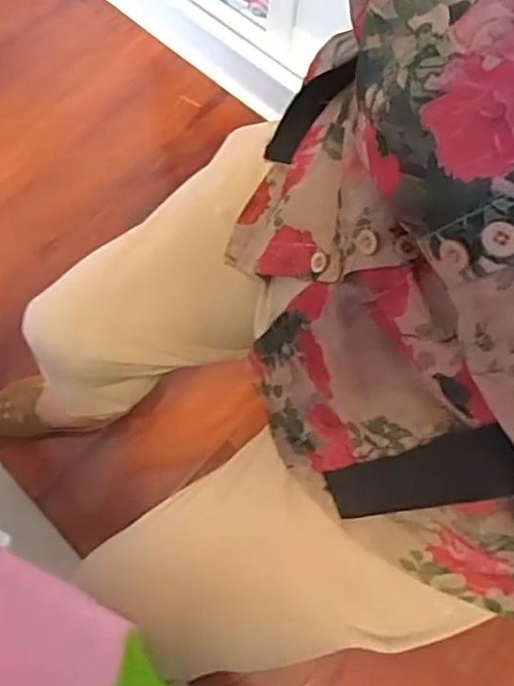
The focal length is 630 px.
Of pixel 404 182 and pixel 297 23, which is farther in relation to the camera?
pixel 297 23

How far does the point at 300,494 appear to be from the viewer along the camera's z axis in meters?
0.450

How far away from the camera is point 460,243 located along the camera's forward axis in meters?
0.243

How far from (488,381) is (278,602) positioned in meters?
0.256

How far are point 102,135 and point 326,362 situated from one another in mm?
914

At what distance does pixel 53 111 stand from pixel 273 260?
3.060 ft

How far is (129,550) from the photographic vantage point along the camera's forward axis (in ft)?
1.577

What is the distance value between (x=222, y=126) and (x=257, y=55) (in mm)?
140

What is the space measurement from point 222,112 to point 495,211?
1006mm

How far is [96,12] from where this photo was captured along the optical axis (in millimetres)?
1232

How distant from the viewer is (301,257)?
1.276 feet

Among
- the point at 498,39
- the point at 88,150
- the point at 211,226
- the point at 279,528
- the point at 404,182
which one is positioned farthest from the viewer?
the point at 88,150

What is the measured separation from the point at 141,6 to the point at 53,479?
923 millimetres

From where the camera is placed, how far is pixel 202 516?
1.534 feet

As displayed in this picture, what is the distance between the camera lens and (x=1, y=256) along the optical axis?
108.9cm

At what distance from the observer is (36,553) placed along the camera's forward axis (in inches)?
35.50

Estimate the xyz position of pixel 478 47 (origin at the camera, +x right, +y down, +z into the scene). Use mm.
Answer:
(70, -96, 207)

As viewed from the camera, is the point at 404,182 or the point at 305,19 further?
the point at 305,19

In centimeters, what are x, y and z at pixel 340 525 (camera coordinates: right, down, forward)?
(5.1, 11.8, 44.0)

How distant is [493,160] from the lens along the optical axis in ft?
0.737

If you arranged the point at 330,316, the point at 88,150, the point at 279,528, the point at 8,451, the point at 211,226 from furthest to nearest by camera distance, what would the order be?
the point at 88,150
the point at 8,451
the point at 211,226
the point at 279,528
the point at 330,316

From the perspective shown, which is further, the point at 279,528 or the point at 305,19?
the point at 305,19

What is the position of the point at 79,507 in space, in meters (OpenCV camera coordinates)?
(-0.281, 0.252, 0.973)
